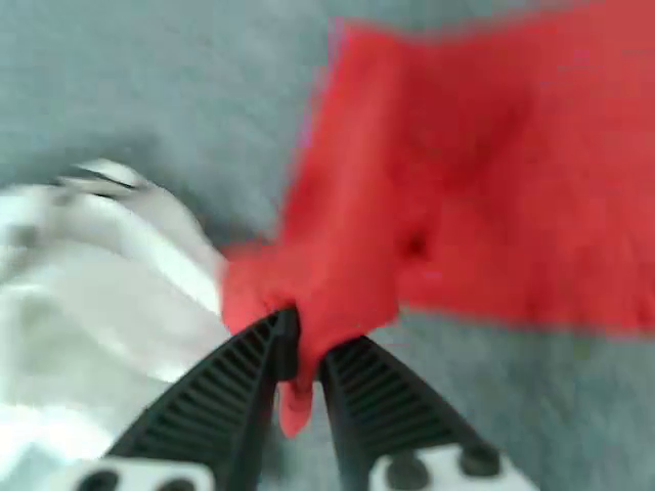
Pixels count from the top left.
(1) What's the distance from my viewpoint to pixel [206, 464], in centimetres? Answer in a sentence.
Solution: The distance from the camera to pixel [206, 464] is 7.7 centimetres.
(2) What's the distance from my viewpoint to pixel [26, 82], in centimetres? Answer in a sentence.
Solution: The distance from the camera to pixel [26, 82] is 26.5 centimetres.
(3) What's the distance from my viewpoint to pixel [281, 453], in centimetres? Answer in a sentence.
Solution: The distance from the camera to pixel [281, 453] is 26.0 centimetres.
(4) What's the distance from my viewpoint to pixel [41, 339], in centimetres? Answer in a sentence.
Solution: The distance from the camera to pixel [41, 339] is 17.6 centimetres.
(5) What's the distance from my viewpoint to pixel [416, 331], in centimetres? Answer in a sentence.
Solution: The distance from the camera to pixel [416, 331] is 25.0 centimetres.
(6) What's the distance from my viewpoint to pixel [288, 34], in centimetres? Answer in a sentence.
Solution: The distance from the camera to pixel [288, 34] is 25.1 centimetres.
